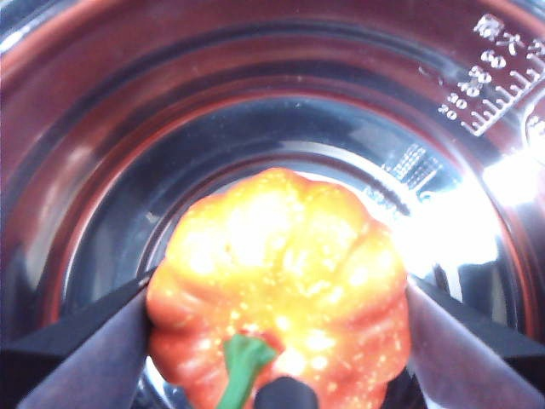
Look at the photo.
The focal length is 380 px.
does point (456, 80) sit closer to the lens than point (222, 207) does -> no
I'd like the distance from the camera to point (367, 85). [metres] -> 0.154 m or so.
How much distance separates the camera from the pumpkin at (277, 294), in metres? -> Close to 0.091 m.
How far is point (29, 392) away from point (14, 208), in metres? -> About 0.084 m, straight-line.
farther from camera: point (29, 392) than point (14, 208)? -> no
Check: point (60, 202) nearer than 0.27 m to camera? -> yes
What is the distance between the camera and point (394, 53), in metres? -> It's 0.137 m away.
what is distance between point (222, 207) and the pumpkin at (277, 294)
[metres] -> Estimated: 0.027 m.
